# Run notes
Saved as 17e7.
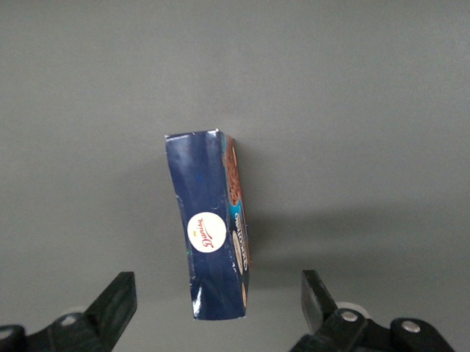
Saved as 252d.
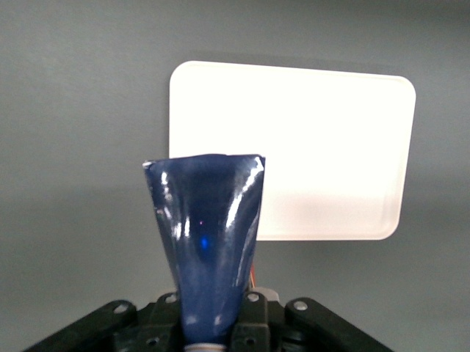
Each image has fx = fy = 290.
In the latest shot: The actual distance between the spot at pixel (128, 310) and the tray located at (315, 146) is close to 35.7 cm.
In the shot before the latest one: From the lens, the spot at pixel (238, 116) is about 32.9 cm away.
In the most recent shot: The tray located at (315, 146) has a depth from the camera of 41.4 cm.
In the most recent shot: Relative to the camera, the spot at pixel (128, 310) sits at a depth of 10.9 cm.
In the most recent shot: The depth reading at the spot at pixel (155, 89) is 37.1 cm.
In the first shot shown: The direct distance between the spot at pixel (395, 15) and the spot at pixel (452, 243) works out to 26.9 cm.
